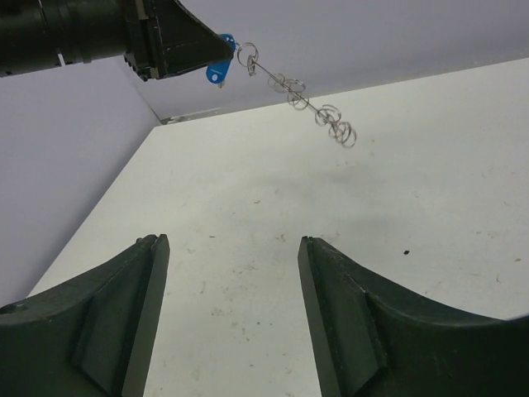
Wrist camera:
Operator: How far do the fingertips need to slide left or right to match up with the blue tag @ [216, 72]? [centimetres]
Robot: 1.9 cm left.
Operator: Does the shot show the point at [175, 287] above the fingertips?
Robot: No.
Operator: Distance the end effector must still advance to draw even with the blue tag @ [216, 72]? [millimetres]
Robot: 243 mm.
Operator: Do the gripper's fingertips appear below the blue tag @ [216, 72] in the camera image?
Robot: Yes.
